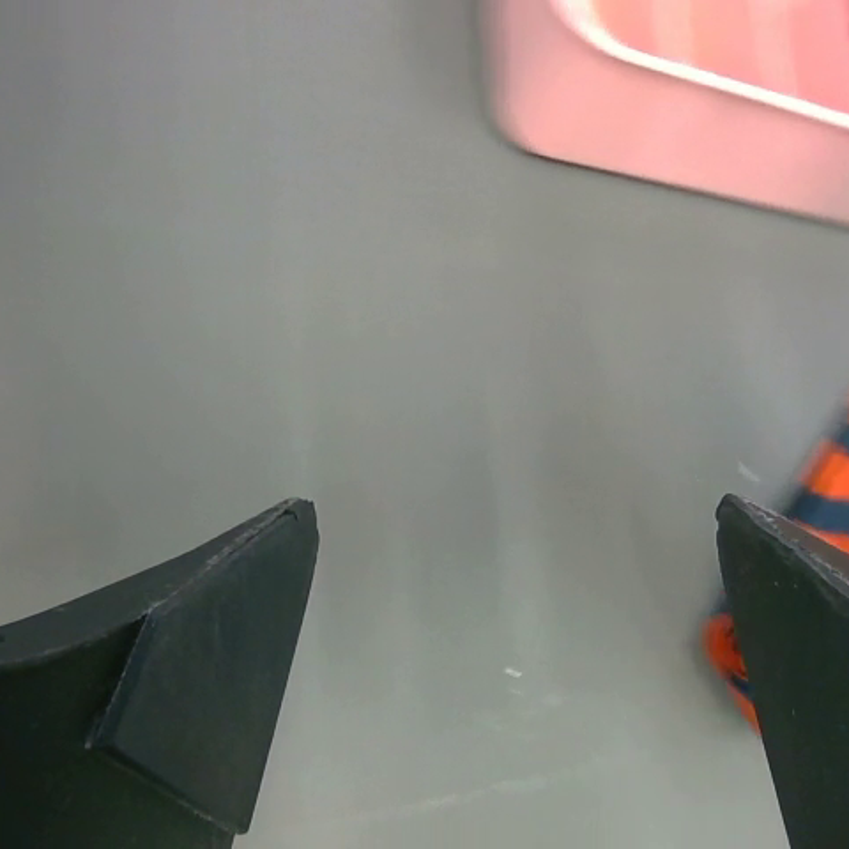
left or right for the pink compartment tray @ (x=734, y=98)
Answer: right
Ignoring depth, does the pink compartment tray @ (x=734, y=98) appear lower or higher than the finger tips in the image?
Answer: higher
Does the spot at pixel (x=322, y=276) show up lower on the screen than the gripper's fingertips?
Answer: no
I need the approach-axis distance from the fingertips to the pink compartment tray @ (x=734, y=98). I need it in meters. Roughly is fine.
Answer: 0.21 meters
